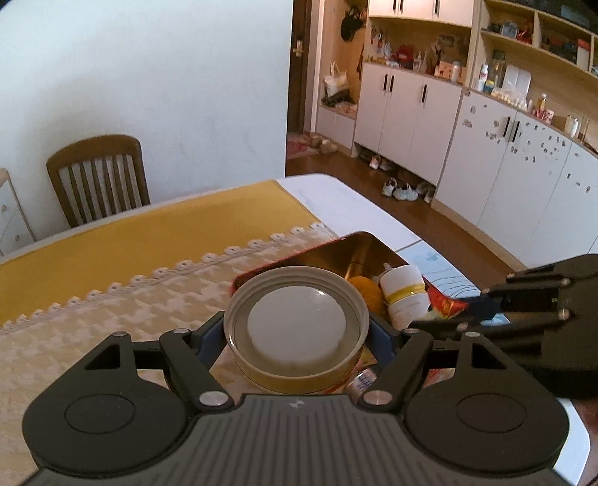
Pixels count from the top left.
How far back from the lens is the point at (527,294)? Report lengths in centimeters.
13.3 cm
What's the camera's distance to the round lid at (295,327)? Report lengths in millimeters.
137 mm
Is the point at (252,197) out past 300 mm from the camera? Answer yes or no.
yes
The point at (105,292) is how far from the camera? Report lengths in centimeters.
30.6 cm
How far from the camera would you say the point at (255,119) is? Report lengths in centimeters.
113.7 cm
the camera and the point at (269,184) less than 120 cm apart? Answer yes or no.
yes
